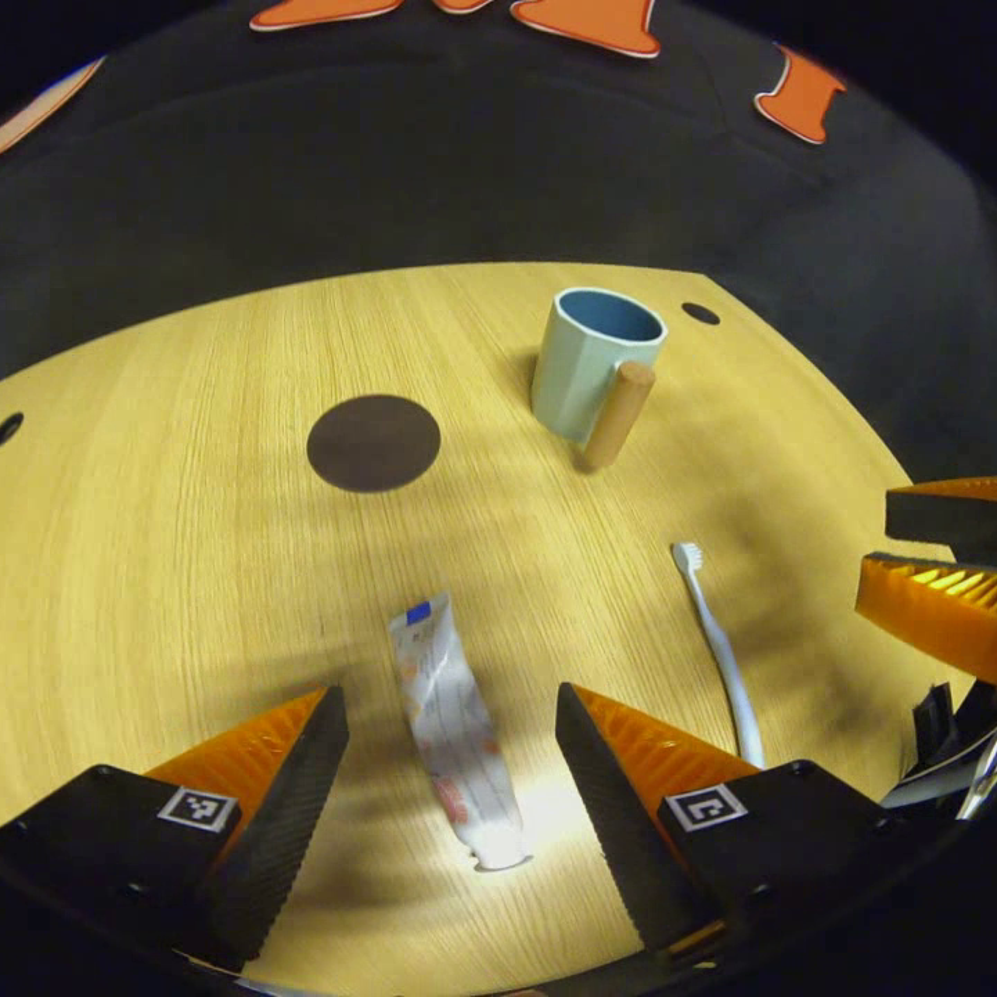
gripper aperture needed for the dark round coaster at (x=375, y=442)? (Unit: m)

approx. 0.089 metres

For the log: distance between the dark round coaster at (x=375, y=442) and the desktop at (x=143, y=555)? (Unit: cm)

approx. 17.4 centimetres

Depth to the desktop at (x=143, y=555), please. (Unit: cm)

approx. 22.8 centimetres

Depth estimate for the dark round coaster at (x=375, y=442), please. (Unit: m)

approx. 0.282 metres

